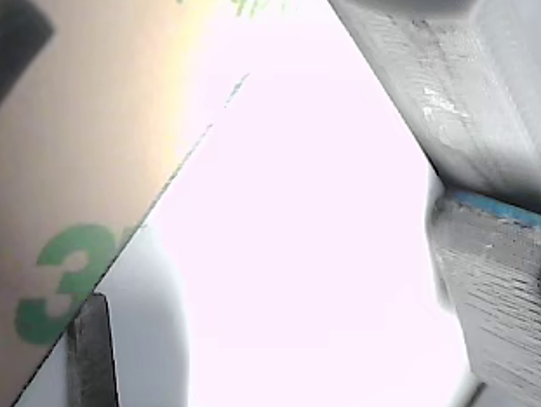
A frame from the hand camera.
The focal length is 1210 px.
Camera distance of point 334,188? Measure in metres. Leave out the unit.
0.13
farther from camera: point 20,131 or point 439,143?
point 439,143
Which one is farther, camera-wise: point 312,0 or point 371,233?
point 371,233
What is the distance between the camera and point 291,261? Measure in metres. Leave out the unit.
0.13
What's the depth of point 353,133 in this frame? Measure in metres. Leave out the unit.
0.13
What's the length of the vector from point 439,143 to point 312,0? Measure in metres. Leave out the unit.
0.03
